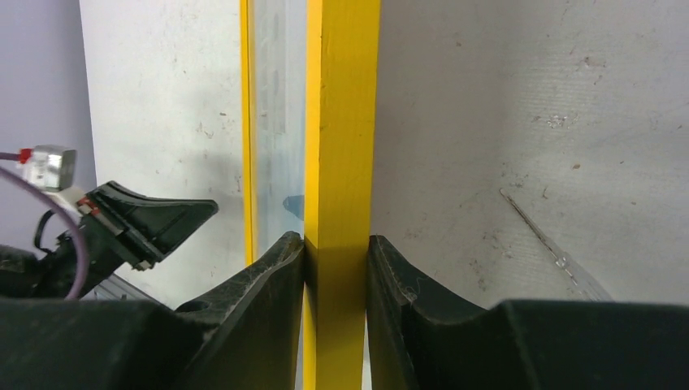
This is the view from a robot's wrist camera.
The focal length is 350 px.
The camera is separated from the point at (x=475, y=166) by 294 mm.
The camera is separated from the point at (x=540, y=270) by 279 mm.
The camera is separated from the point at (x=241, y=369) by 58 mm.
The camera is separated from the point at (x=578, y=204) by 257 mm.
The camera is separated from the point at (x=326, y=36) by 105 mm.
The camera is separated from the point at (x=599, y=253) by 255 mm.
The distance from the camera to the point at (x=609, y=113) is 239 mm.
